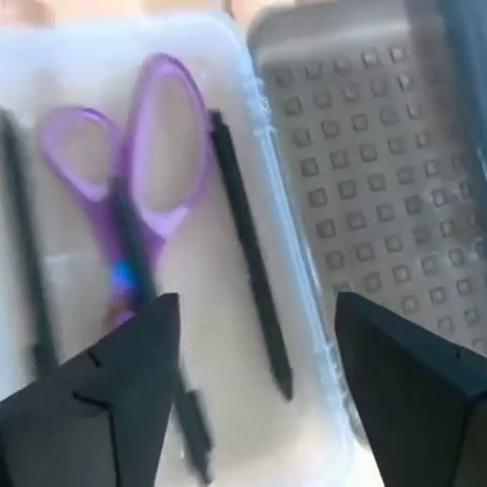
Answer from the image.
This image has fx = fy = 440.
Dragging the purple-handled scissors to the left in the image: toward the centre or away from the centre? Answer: away from the centre
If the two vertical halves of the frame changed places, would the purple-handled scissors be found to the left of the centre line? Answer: no
